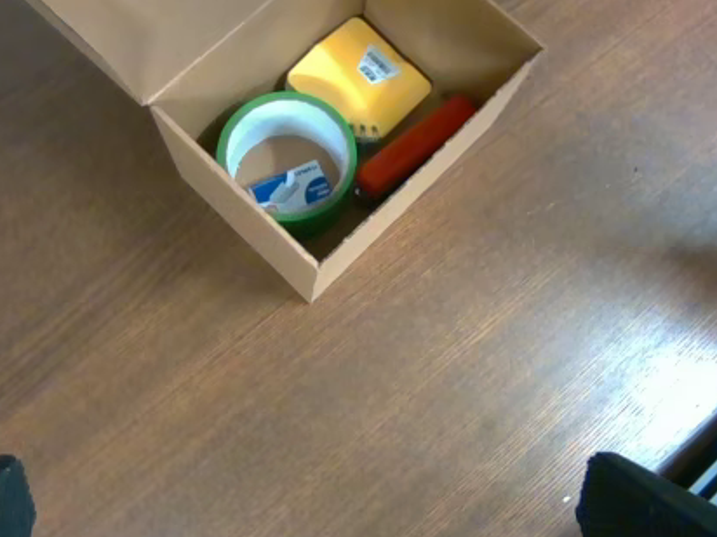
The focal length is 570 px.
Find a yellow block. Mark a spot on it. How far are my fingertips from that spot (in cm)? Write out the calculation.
Where the fingertips would meet: pixel (307, 482), depth ≈ 9.5 cm
Yellow block: pixel (352, 72), depth ≈ 40.5 cm
Ahead = object depth - fingertip depth = 40.5 - 9.5 = 31.0 cm
Right of the fingertips ≈ 2.9 cm
Down from the fingertips ≈ -18.5 cm
Total distance = √(ahead² + right² + down²) = √(31.0² + 2.9² + (-18.5)²) = 36.2 cm
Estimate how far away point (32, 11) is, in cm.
43.6
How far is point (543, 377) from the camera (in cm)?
38.8
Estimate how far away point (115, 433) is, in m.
0.372
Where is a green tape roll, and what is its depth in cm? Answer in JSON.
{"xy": [282, 113], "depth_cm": 38.7}
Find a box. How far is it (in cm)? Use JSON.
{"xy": [197, 35], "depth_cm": 32.7}
